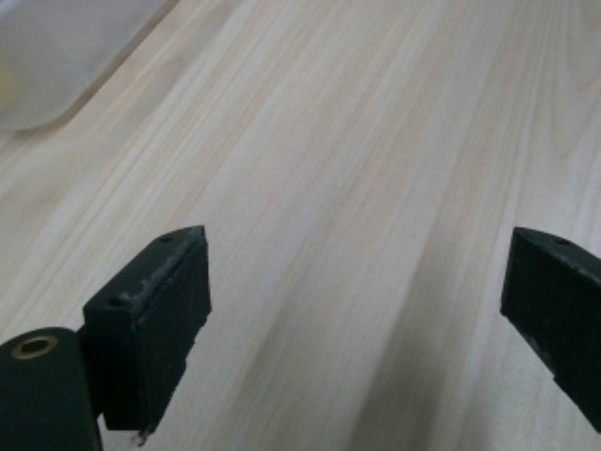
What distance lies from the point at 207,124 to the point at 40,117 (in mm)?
63

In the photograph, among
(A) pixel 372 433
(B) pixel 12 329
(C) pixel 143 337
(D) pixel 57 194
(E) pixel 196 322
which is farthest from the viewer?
(D) pixel 57 194

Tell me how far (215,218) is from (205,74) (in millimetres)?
73

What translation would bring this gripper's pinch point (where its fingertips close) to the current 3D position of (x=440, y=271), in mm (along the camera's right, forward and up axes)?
(32, 22, -8)

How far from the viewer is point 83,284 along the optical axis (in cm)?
14.0

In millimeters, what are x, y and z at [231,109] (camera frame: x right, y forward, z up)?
(-28, 172, 48)

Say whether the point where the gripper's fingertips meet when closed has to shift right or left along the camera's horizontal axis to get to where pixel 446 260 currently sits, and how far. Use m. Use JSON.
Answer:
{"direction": "right", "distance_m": 0.034}

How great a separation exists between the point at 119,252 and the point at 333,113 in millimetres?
98

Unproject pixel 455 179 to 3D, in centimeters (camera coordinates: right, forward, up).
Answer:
(5.8, 15.1, 1.7)

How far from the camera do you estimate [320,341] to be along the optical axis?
127 millimetres

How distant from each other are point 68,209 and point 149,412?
11.1cm

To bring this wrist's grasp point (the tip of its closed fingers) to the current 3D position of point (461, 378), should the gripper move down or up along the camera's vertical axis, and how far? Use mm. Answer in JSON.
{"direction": "down", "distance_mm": 38}

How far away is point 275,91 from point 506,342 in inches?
5.16

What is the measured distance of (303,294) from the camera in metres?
0.13

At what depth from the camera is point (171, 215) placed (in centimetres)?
15.1

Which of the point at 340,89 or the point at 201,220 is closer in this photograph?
the point at 201,220

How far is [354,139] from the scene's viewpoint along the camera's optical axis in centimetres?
16.2

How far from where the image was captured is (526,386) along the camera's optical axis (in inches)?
4.61

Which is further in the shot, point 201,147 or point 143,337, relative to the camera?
point 201,147

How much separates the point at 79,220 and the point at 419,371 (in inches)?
5.06

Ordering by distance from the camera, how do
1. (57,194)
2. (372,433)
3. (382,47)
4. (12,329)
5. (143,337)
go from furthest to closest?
(382,47)
(57,194)
(12,329)
(372,433)
(143,337)

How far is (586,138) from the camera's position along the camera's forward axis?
0.16 metres

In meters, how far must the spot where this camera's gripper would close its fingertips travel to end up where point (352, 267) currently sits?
0.03

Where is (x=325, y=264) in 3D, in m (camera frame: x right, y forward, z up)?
(0.009, 0.139, -0.013)

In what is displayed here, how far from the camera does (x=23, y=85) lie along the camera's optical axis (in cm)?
14.8

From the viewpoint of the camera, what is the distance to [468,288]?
0.13 meters

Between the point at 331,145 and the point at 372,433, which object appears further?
the point at 331,145
